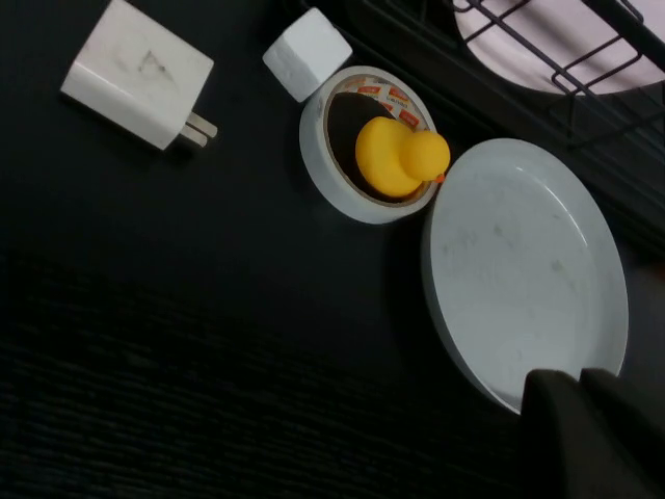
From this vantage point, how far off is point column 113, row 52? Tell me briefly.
11.0 inches, roughly.

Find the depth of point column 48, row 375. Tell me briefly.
That's 10.2 inches.

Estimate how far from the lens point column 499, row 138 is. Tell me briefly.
It's roughly 18.0 inches from the lens.

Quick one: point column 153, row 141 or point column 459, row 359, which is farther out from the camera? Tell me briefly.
I think point column 459, row 359.

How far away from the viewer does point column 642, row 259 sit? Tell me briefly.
I'd estimate 21.6 inches.

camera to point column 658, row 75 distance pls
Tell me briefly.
Depth: 17.1 inches.

